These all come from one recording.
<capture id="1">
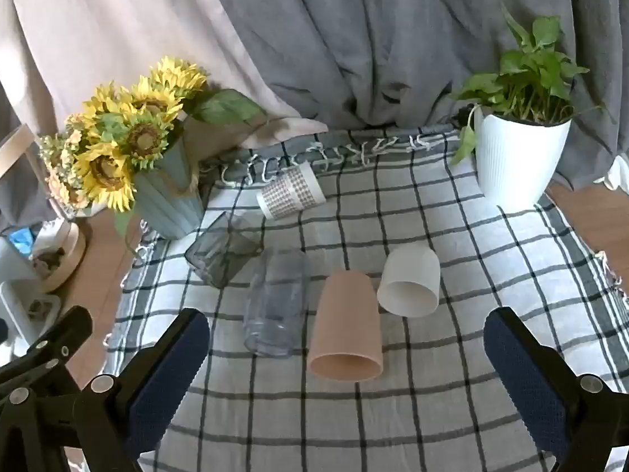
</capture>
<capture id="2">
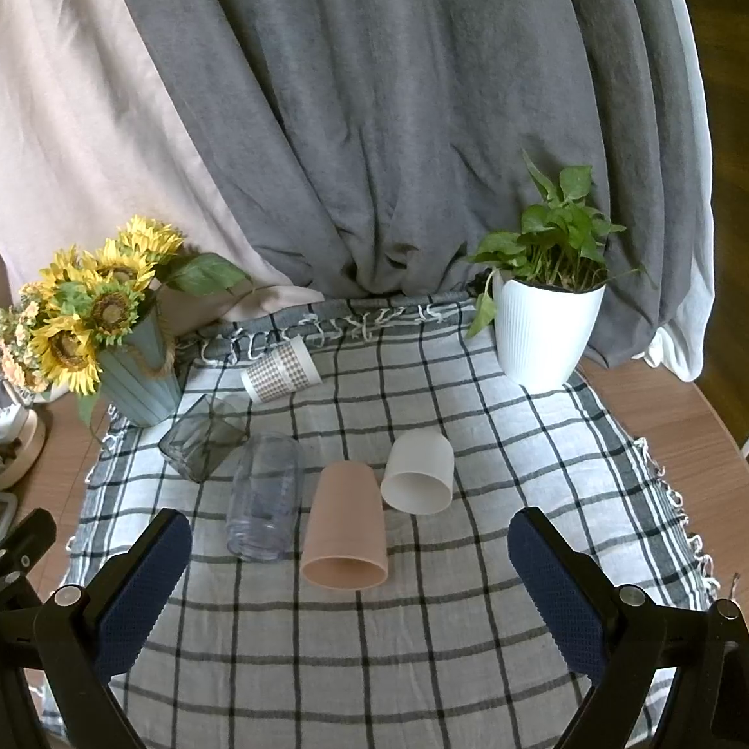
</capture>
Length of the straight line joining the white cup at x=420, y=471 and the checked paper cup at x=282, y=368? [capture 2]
9.3in
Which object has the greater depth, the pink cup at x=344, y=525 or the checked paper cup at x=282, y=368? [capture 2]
the checked paper cup
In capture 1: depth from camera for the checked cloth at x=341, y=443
11.2in
